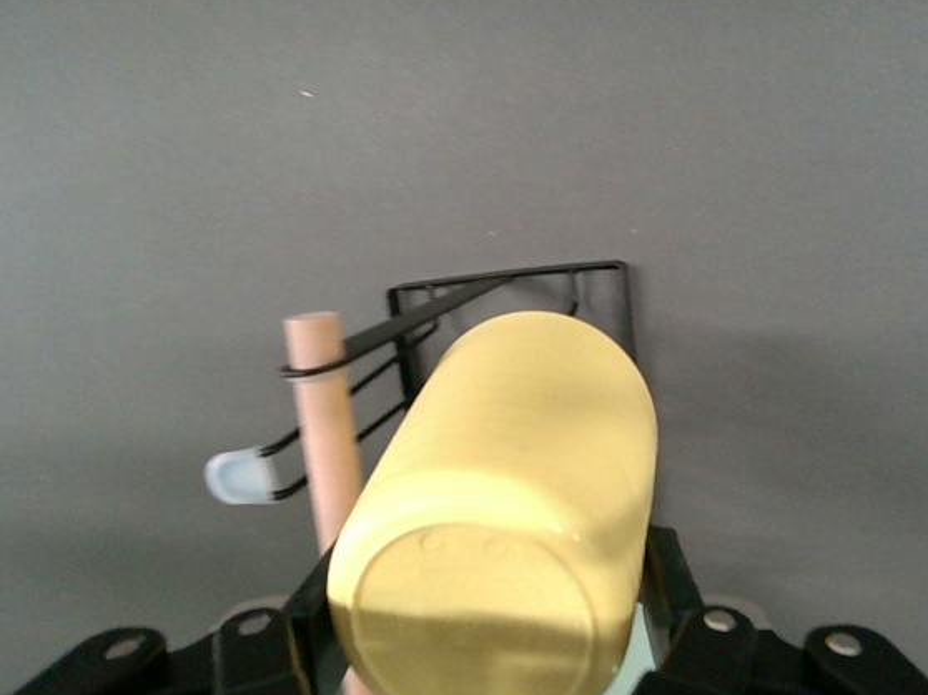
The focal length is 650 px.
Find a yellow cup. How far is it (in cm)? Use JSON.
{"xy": [486, 567], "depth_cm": 10.9}
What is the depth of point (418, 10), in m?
0.320
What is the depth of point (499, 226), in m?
0.334
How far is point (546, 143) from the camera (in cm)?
31.9
